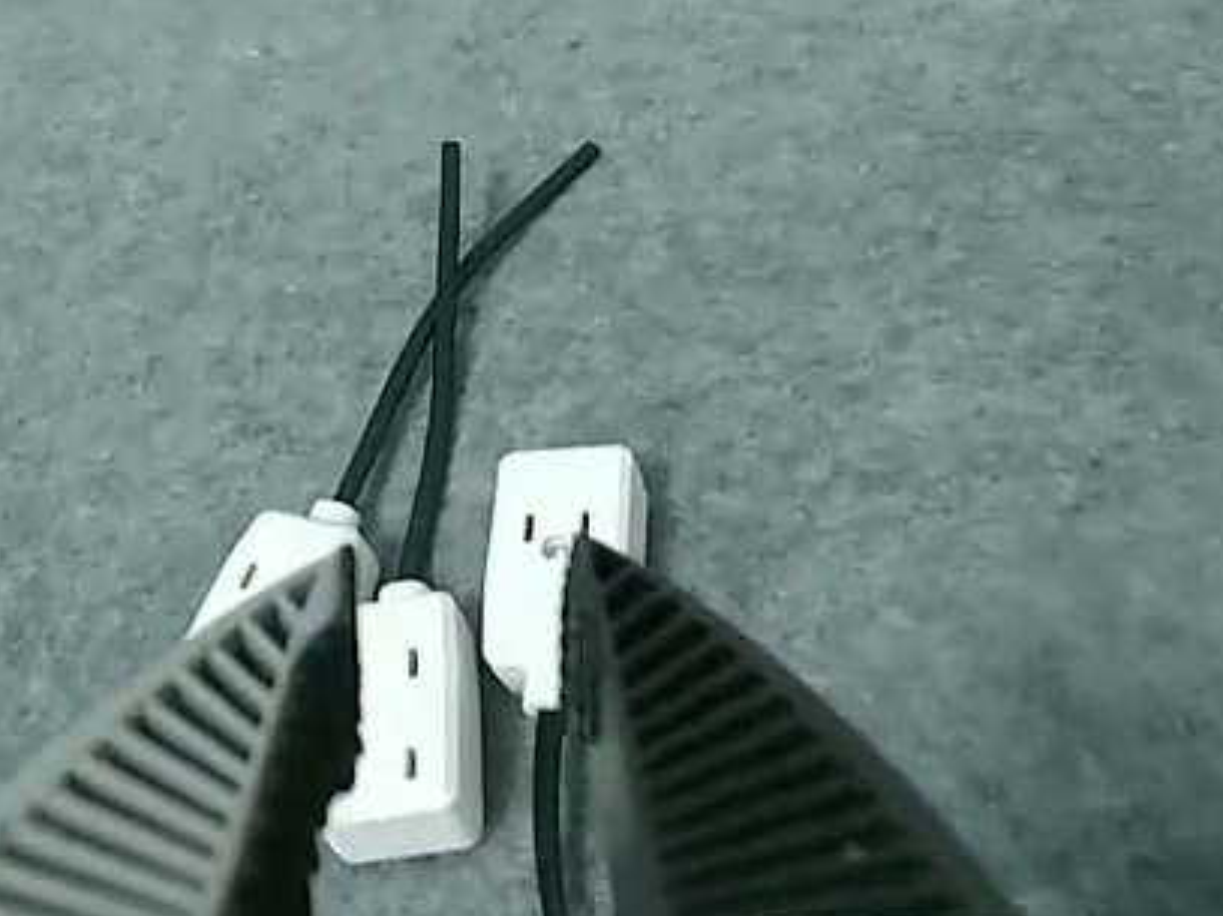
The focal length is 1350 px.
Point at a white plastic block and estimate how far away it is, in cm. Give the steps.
Pixel: (416, 803)
Edges: (404, 584), (404, 857)
Apparent size = 857 - 584 = 273 px
Physical size ~ 5.0 cm
Distance = focal length * physical size / apparent size = 1350 * 5.0 / 273 = 24.7 cm
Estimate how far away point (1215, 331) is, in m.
0.273
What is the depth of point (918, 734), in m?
0.242
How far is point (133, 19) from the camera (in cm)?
44.9
